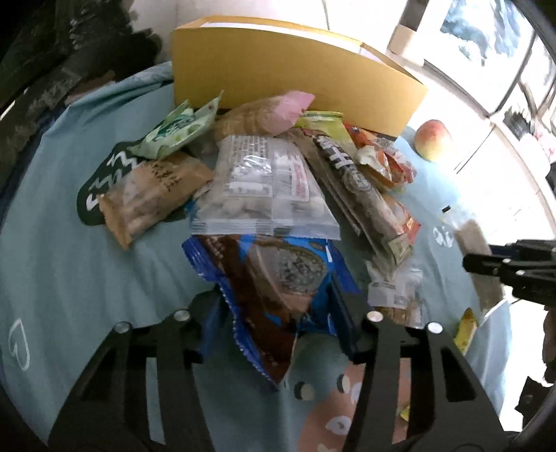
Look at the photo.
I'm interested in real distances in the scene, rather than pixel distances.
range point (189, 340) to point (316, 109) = 10.4 inches.
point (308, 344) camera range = 5.1 inches.
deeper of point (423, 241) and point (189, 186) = Point (423, 241).
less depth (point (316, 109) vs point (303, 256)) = Point (303, 256).
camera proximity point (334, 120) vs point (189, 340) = Point (189, 340).
